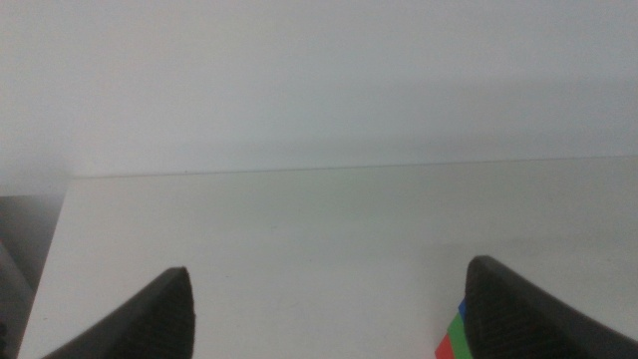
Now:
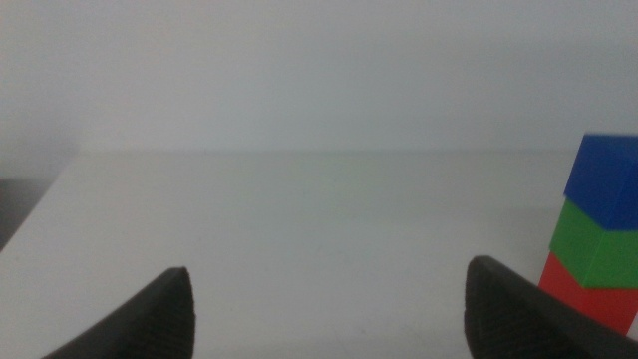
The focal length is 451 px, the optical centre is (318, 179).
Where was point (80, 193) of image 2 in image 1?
[87, 233]
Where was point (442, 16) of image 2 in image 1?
[411, 60]
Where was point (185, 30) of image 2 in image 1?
[165, 81]
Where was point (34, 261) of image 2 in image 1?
[64, 320]
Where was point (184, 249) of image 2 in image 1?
hidden
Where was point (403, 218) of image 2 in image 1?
[360, 258]
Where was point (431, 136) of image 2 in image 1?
[396, 151]
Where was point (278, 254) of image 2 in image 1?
[256, 307]
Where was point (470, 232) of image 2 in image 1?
[412, 274]
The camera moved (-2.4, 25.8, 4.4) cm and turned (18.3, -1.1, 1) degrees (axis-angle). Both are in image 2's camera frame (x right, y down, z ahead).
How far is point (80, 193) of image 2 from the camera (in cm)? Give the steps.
Same point in image 1: (87, 233)
Lens distortion: small
Corrected for the turn = (87, 233) rotated by (-18.3, 1.1, -1) degrees = (78, 394)
Parallax in y = 394 - 193 = 201 px
Pixels from centre = 394 - 179 = 215 px
Depth = (focal length * move down - pixels from centre * move ahead) / parallax = (451 * 25.8 - 215 * 4.4) / 201 = (11635.8 - 946) / 201 = 10689.8 / 201 = 53.2 cm
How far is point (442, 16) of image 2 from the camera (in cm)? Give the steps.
Same point in image 1: (411, 60)
Lens distortion: small
Corrected for the turn = (411, 60) rotated by (-18.3, 1.1, -1) degrees = (416, 205)
Parallax in y = 205 - 16 = 189 px
Pixels from centre = 205 - 179 = 26 px
Depth = (focal length * move down - pixels from centre * move ahead) / parallax = (451 * 25.8 - 26 * 4.4) / 189 = (11635.8 - 114.4) / 189 = 11521.4 / 189 = 61.0 cm
